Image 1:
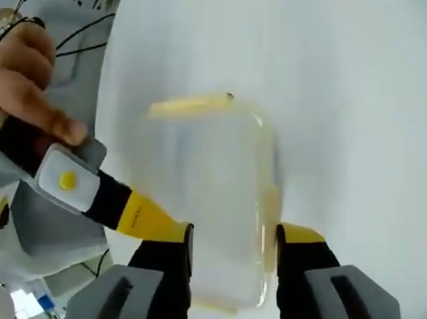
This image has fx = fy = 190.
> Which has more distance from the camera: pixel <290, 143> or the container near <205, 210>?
the container near <205, 210>
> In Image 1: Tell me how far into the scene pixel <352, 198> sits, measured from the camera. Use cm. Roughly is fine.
15 cm
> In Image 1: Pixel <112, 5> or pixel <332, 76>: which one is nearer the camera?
pixel <332, 76>
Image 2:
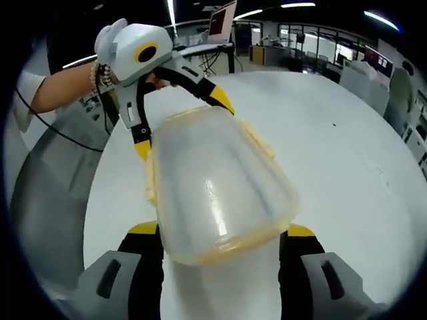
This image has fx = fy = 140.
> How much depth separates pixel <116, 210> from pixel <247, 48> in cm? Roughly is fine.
394 cm
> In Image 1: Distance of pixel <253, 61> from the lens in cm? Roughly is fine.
18 cm
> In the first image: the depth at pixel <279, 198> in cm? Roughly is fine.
18 cm
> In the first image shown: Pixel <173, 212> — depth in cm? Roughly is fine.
23 cm
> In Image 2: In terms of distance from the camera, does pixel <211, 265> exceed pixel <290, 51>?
no
